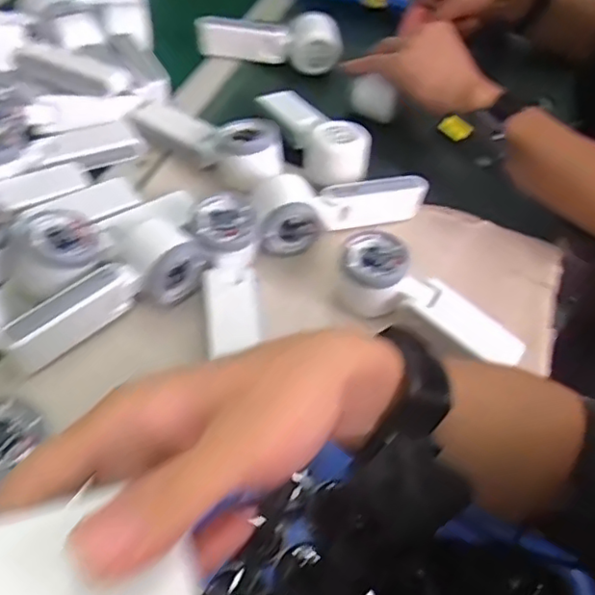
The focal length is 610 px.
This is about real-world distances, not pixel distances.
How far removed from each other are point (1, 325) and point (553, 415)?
37.1 centimetres

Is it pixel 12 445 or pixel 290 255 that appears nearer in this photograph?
pixel 12 445

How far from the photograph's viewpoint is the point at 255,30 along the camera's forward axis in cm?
72.2

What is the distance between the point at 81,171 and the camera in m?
0.59

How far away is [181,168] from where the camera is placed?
2.062ft

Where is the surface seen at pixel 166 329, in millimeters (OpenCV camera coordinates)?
(-106, 26, 493)

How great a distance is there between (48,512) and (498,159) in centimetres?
50.5

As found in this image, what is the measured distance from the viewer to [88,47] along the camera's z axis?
684 mm

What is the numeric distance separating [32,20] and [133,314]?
388 millimetres

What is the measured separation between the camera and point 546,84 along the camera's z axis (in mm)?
846

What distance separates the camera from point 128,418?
0.662 ft

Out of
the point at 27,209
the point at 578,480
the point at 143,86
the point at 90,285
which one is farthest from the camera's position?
the point at 143,86

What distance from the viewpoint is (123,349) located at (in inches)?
19.02

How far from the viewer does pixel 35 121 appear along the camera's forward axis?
0.62 meters

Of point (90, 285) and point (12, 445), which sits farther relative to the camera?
point (90, 285)

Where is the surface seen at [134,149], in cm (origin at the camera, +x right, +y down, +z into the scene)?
(-16.5, -14.9, 62.2)

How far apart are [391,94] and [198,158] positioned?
0.722ft

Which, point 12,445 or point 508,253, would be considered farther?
point 508,253

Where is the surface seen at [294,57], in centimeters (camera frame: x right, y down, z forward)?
(-0.4, -28.9, 74.3)

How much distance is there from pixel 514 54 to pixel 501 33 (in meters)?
0.04

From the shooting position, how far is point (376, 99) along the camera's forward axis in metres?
0.68

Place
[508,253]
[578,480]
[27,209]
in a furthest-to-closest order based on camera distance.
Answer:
[508,253]
[27,209]
[578,480]

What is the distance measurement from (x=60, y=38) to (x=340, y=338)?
595 mm
